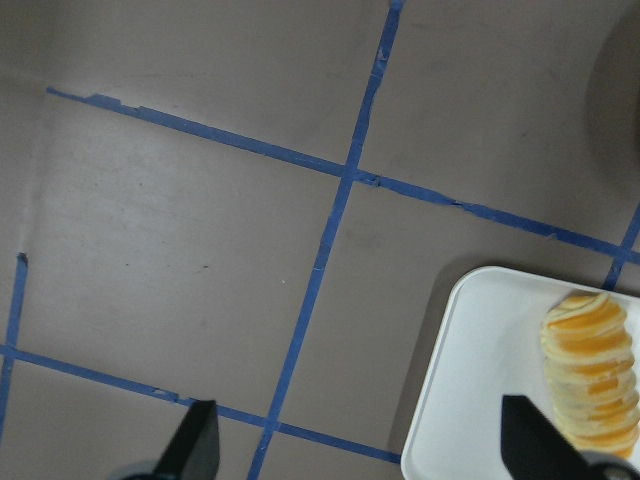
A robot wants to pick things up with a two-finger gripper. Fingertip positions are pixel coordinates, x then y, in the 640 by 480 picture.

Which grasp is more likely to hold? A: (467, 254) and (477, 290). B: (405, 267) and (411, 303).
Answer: A

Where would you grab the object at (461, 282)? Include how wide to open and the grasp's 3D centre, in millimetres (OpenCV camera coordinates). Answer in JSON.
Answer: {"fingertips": [[506, 248], [514, 289]], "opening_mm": 36, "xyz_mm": [155, 24, 383]}

